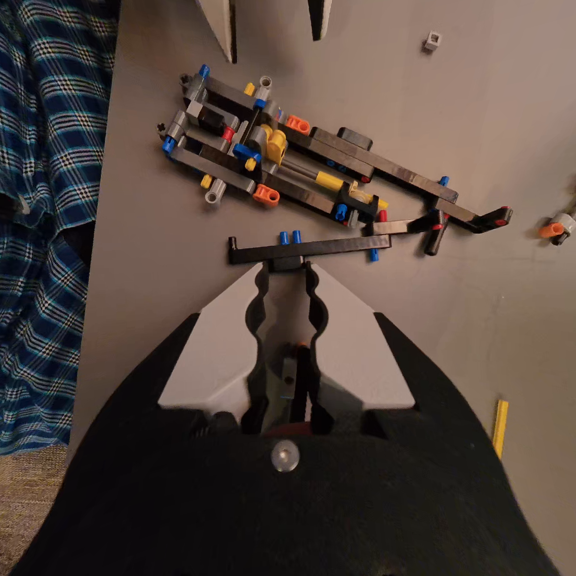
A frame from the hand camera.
Need to know the nearer one: the surface at 134,512 or the surface at 253,243. Looks like the surface at 134,512.
Compute the depth of the surface at 389,28 in camera coordinates. Depth: 15.8 centimeters.
Do you think the surface at 375,361 or the surface at 358,140 is closer to the camera? I'd say the surface at 375,361.
closest to cam between the surface at 40,572 and the surface at 74,154? The surface at 40,572, I think.
How far would I have to move to get from the surface at 375,361 to the surface at 134,512 in a straight line? roughly 6.5 centimeters
